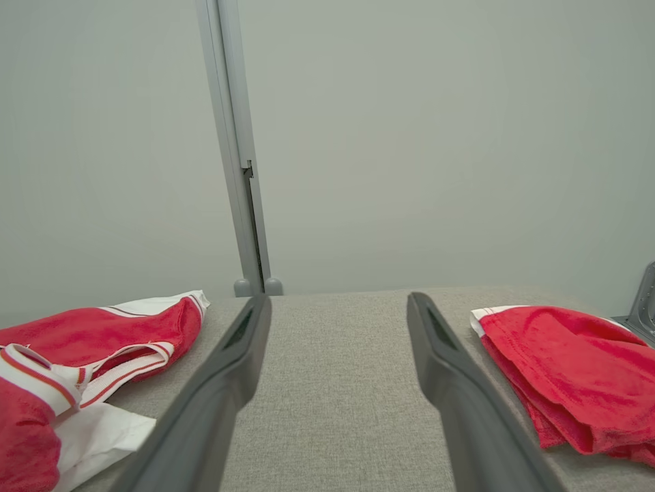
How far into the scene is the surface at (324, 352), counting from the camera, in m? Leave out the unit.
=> 0.326
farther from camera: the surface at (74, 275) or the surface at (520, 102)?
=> surface at (74, 275)
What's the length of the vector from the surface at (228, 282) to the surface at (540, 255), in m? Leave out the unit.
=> 0.702
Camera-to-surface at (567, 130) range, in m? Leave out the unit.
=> 0.644
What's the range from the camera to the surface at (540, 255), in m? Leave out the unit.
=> 0.746
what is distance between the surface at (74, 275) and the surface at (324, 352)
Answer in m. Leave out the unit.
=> 0.711
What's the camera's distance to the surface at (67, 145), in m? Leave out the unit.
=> 0.643
